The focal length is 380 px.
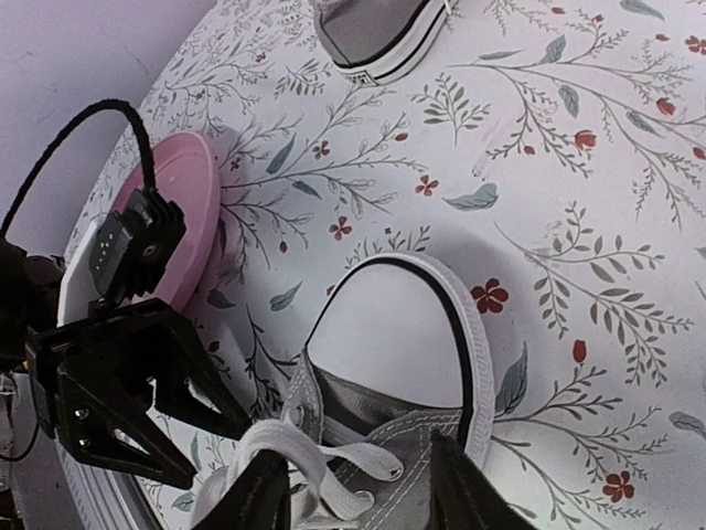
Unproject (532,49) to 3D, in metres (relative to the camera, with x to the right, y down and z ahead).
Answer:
(0.106, -0.128, 0.183)

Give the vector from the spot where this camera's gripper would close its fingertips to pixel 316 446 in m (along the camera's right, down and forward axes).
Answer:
(-0.015, 0.011, 0.025)

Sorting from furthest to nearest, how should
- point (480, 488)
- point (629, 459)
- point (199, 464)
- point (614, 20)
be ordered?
point (199, 464)
point (614, 20)
point (629, 459)
point (480, 488)

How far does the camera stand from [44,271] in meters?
0.204

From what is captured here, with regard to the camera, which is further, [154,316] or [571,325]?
[154,316]

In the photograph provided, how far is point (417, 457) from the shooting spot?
121 mm

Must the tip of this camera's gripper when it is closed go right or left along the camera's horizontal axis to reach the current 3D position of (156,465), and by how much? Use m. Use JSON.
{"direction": "left", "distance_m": 0.095}

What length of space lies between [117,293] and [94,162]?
1.751ft

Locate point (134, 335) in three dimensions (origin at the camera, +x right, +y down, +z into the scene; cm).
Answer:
(-11.9, 3.9, 17.7)

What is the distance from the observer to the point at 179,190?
1.007ft

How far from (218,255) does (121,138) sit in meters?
0.375

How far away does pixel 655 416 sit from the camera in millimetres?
110

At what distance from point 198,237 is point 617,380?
252mm

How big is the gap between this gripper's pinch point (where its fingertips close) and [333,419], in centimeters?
4.5

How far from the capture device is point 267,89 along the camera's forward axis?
0.298m

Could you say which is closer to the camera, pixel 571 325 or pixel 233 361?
pixel 571 325

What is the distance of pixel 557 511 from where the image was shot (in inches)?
4.64

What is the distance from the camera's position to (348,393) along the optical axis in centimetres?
13.5

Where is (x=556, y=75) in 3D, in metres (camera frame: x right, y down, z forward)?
(0.113, -0.104, 0.171)

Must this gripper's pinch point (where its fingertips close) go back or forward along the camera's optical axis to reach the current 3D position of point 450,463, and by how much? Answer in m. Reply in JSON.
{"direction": "back", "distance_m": 0.017}

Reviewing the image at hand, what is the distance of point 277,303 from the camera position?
0.731 ft

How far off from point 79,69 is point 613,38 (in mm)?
668

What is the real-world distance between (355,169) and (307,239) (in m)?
0.051

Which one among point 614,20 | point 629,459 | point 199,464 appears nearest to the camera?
point 629,459

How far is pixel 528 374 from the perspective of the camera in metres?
0.143

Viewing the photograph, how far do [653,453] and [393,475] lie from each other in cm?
10.9
